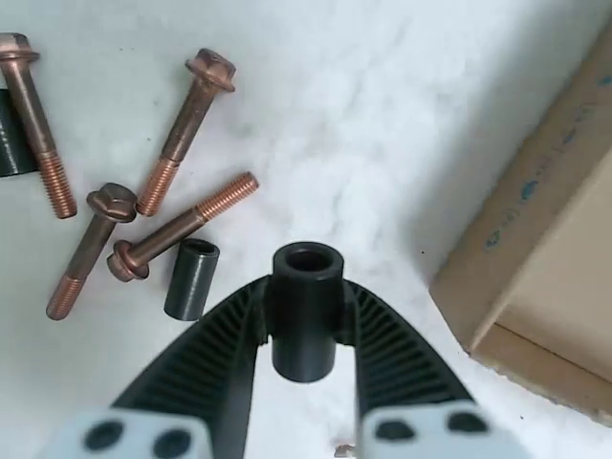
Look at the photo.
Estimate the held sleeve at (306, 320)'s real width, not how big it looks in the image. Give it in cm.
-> 2.0 centimetres
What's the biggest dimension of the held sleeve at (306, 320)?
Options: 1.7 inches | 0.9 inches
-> 1.7 inches
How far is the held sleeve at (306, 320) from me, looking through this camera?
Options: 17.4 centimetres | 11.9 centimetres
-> 11.9 centimetres
